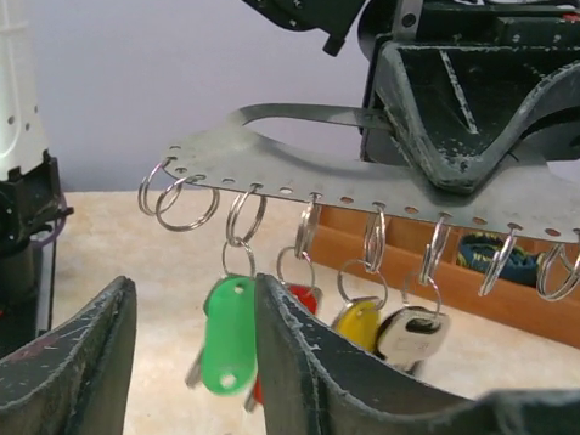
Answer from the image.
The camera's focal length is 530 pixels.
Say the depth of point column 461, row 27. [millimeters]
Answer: About 241mm.
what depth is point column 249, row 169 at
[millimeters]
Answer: About 189mm.
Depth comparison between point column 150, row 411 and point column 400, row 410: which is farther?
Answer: Point column 150, row 411.
